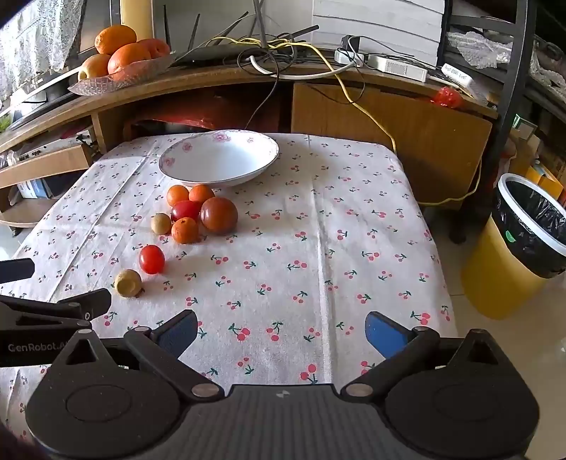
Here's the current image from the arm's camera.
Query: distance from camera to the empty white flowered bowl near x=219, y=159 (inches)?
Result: 15.9 inches
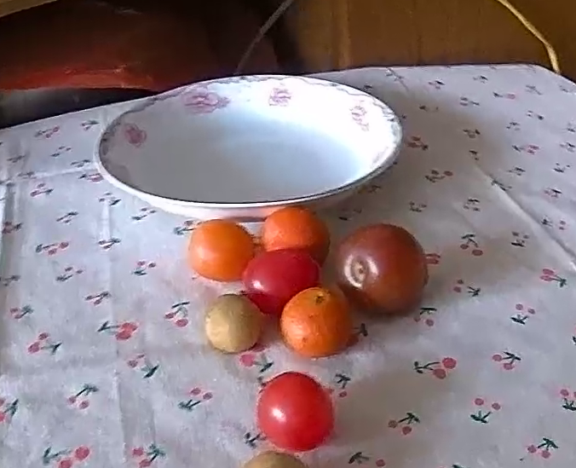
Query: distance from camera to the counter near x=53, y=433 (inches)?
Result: 9.3 inches
